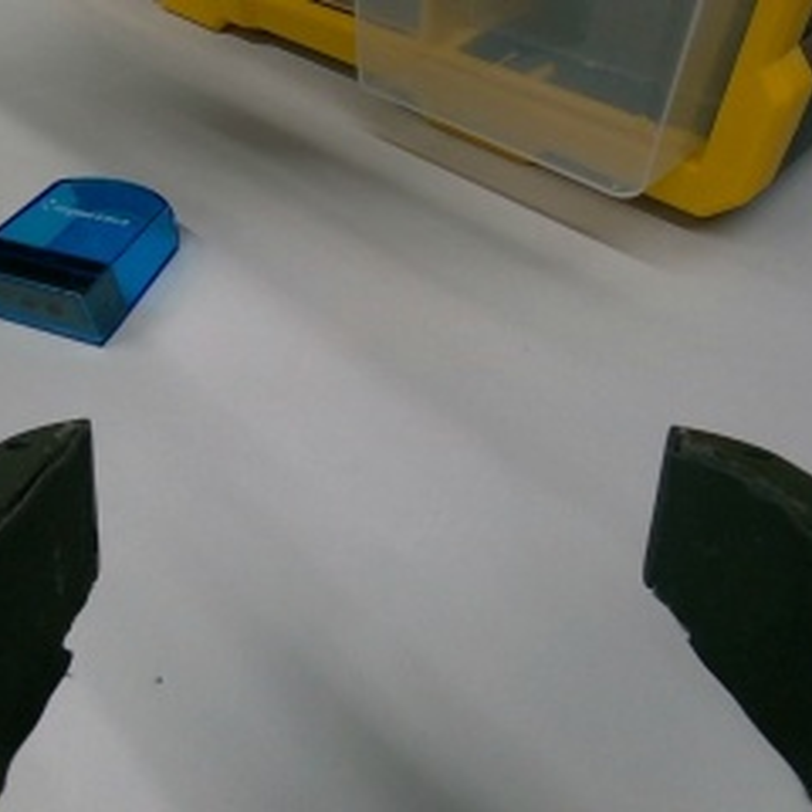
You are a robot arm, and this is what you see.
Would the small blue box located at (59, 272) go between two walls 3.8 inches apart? Yep.
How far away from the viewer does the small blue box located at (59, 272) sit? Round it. 23 centimetres.
